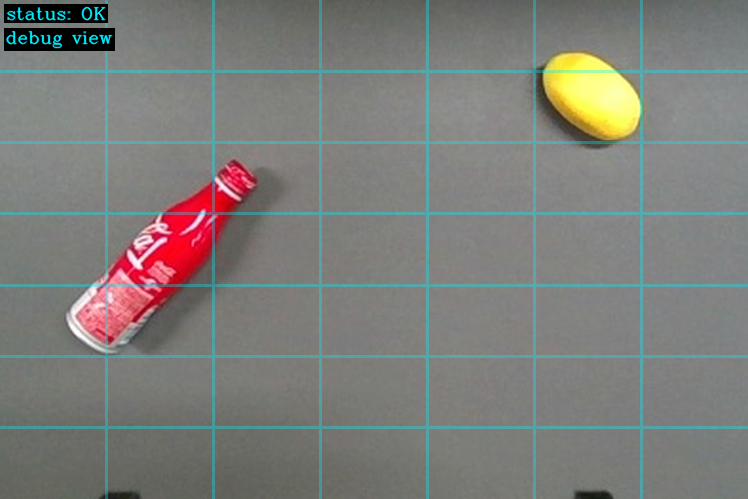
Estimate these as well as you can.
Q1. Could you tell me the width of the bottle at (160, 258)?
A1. 4.8 cm.

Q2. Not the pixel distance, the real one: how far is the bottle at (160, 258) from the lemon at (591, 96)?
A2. 33.4 cm.

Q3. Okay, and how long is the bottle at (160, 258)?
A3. 18.0 cm.

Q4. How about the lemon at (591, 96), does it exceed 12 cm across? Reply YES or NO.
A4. NO.

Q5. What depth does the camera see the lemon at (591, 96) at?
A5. 54.0 cm.

